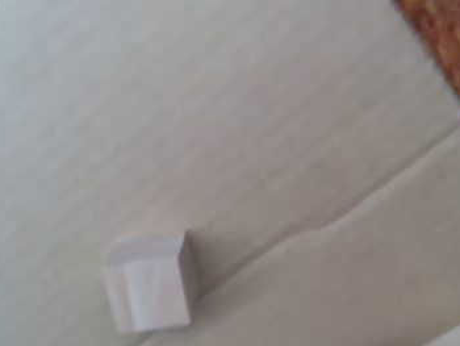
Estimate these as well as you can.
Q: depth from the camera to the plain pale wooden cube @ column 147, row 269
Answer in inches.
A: 9 in
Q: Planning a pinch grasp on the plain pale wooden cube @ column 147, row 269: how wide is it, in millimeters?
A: 36 mm
